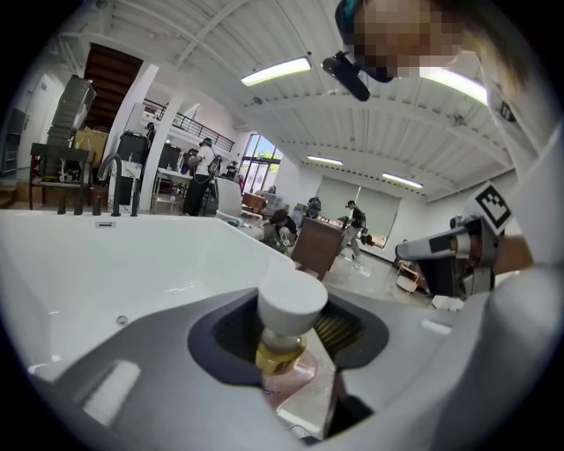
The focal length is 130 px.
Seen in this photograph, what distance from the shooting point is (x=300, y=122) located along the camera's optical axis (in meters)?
2.79

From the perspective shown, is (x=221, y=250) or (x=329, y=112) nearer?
(x=221, y=250)

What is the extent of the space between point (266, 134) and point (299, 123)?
3.924 feet

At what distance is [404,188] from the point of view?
3.89 metres

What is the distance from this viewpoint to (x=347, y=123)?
222.7 cm

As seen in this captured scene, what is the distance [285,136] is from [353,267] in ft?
13.62

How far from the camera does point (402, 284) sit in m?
2.08

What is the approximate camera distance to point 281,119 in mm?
2786

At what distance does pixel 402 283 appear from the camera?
2097 mm

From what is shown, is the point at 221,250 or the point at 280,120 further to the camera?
the point at 280,120

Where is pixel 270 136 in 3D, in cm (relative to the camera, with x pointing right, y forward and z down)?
(-42.4, 372.9, -274.6)

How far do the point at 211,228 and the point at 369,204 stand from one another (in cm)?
535.4

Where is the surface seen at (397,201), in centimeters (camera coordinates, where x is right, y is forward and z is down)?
(428.8, 411.5, -87.6)

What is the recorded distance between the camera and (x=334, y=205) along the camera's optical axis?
5.00m

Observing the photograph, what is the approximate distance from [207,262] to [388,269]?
449.8cm

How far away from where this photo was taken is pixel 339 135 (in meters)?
2.75

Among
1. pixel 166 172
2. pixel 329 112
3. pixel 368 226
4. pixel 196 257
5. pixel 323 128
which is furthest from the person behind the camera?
pixel 368 226
